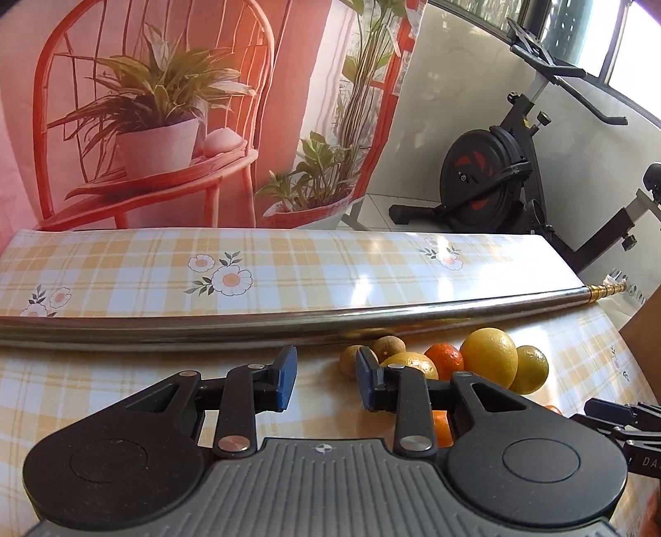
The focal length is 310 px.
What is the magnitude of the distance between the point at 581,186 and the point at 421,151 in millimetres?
770

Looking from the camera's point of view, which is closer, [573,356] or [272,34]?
[573,356]

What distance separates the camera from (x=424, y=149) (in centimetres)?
132.5

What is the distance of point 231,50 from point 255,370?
1.613 ft

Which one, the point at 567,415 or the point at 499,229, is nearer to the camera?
the point at 567,415

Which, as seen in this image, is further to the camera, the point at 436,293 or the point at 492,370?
the point at 436,293

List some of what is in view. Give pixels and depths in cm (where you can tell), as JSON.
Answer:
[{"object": "large yellow citrus", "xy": [490, 357], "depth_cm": 21.6}, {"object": "printed backdrop", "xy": [165, 124], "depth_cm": 37.8}, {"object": "exercise bike", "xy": [488, 178], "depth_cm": 102.7}, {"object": "yellow-orange fruit", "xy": [413, 362]}]

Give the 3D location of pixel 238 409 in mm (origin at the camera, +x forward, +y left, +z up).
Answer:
(74, 22, -34)

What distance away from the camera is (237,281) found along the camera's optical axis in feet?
0.93

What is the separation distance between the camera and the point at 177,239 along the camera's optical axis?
309mm

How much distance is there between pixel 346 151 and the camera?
0.78 m

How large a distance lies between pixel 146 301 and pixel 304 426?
6.80 inches

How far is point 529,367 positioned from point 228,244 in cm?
32.2

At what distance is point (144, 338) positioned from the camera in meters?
0.20

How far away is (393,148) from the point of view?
128.5 cm

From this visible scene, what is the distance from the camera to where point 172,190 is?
46.3cm

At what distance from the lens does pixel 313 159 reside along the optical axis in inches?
28.30

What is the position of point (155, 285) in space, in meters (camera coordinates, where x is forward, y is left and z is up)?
(0.258, 0.157, -0.004)
